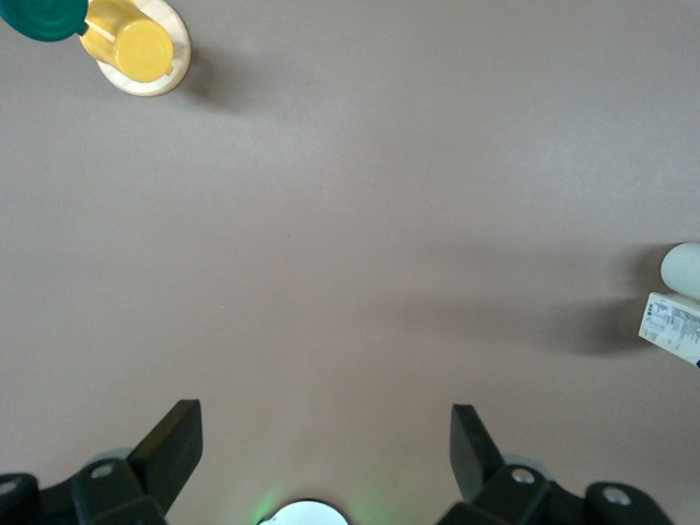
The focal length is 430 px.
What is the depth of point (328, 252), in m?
0.636
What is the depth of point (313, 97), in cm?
59.1
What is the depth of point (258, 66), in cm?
58.4
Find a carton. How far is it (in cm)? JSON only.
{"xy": [671, 327], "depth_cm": 58.6}
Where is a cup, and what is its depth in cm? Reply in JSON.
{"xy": [683, 269], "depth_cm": 59.1}
